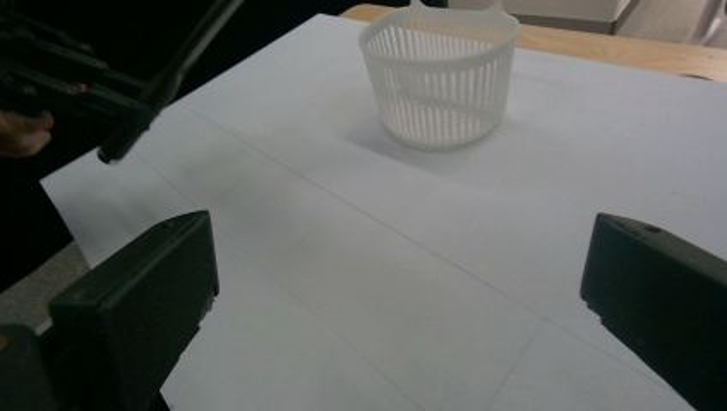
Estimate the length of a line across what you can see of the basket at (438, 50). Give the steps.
Real size ≈ 12.0 cm
Edges: (369, 75), (508, 75)
Apparent size = 508 − 369 = 139 px
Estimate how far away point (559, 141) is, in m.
0.335
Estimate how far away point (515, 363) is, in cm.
22.2
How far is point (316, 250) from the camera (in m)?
0.310
